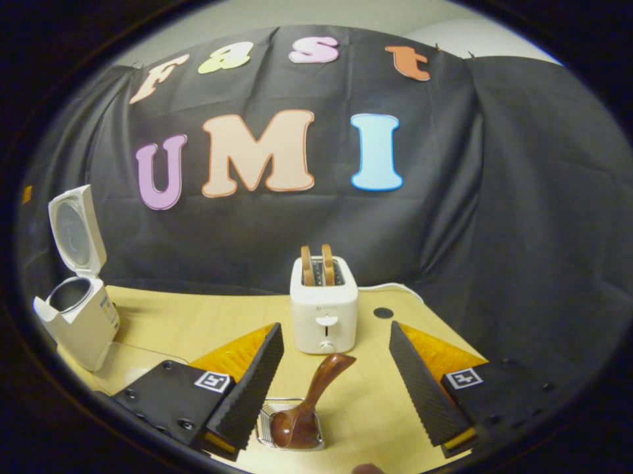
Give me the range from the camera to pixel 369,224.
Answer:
0.653m or so.
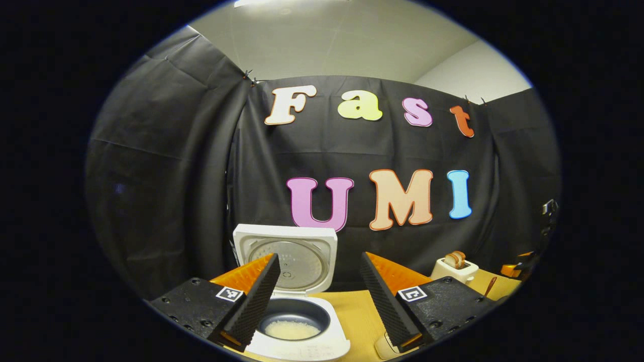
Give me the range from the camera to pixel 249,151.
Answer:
0.727m or so.
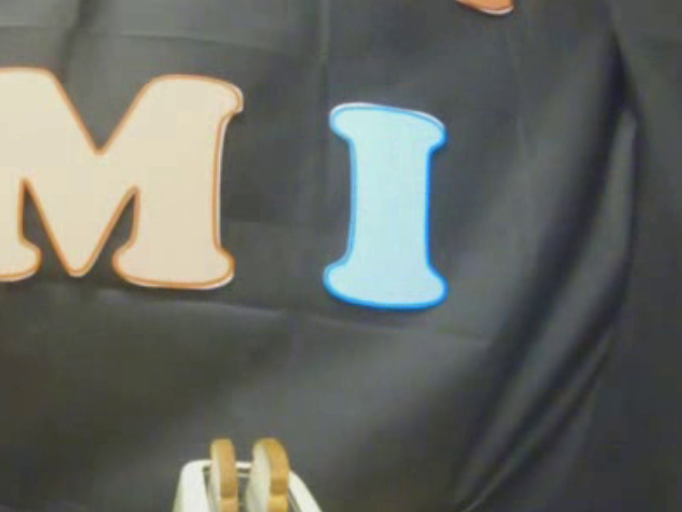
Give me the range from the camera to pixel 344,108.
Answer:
0.746m or so.
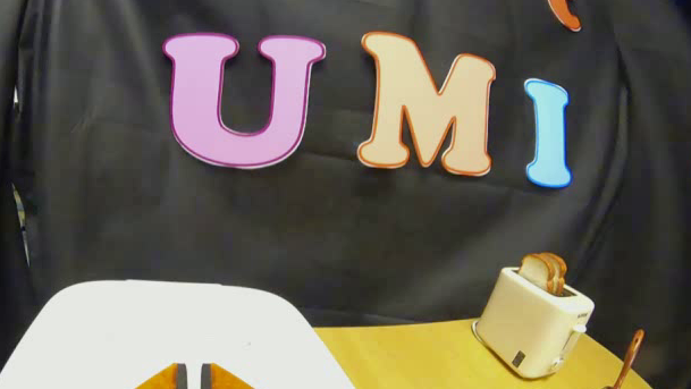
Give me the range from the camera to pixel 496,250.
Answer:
0.824m or so.
